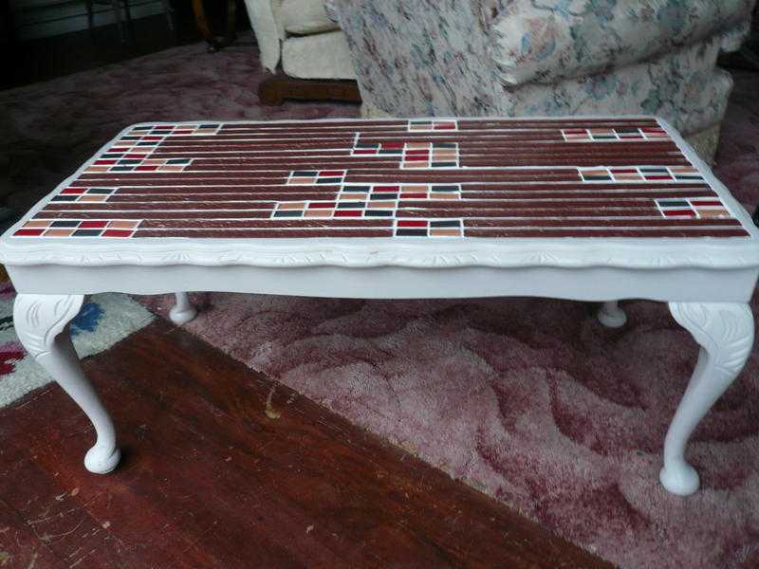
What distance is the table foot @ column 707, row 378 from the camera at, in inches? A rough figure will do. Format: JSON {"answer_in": 55}
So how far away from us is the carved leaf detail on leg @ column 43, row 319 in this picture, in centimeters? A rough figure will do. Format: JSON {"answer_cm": 145}
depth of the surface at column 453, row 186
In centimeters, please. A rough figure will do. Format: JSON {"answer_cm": 149}
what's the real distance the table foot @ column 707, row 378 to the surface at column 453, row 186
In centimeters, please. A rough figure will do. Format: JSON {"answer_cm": 46}
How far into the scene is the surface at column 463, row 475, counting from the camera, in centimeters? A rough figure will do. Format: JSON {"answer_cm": 159}
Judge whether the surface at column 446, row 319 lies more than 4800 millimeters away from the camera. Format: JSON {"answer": false}
